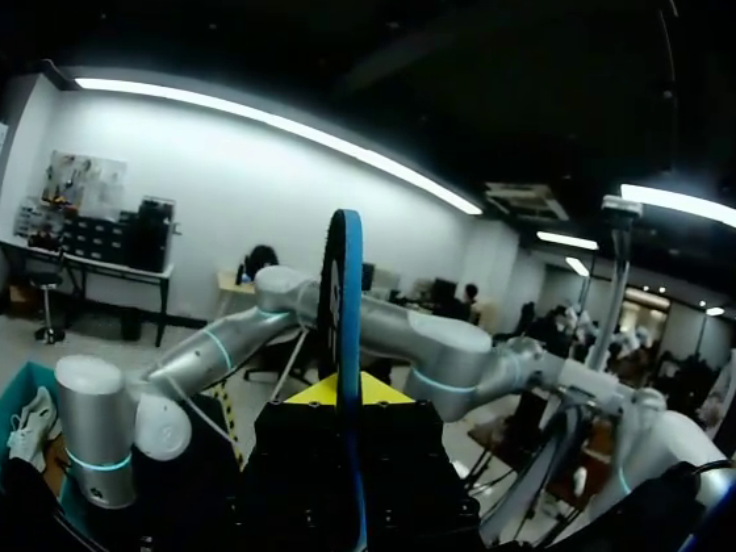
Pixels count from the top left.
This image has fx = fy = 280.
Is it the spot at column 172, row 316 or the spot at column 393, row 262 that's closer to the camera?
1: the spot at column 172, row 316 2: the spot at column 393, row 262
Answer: 1
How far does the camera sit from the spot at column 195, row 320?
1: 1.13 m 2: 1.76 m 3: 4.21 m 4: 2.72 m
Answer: 4
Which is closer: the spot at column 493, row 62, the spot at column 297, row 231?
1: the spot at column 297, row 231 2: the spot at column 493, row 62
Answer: 2
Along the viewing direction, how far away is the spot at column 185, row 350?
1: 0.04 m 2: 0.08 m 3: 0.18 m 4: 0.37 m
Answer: 4
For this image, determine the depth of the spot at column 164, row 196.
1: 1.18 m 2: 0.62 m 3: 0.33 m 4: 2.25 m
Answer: 4
